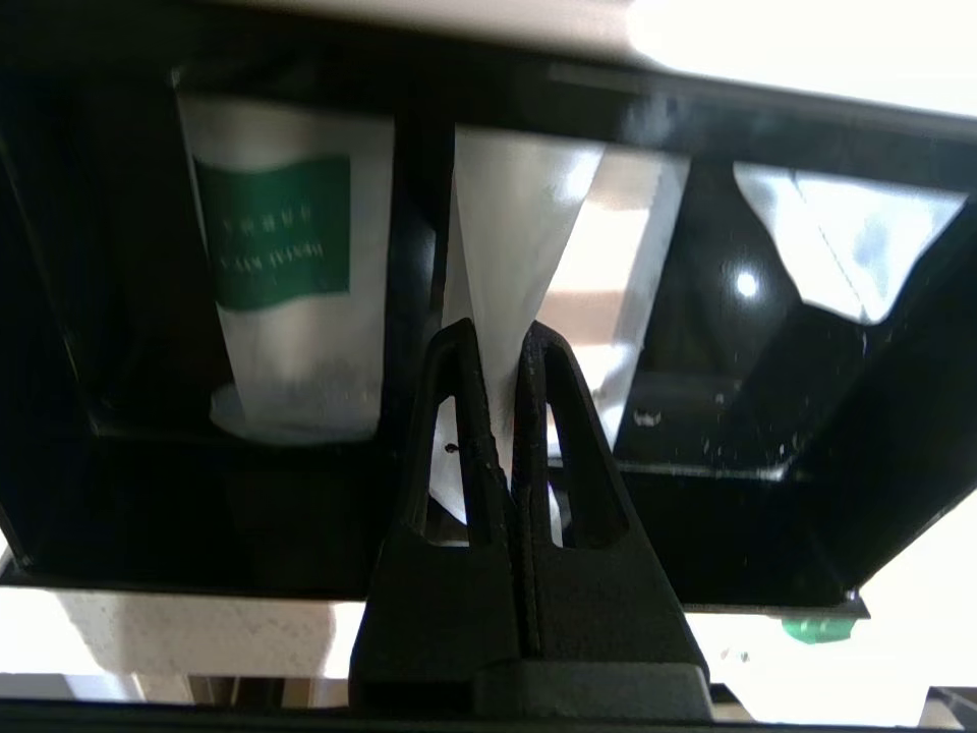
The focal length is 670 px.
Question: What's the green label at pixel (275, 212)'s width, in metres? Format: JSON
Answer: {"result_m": 0.025}

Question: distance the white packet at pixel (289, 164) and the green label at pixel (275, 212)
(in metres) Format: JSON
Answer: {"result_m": 0.009}

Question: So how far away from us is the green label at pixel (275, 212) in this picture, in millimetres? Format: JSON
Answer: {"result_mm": 111}

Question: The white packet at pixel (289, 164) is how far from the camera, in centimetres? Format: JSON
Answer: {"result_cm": 10.6}

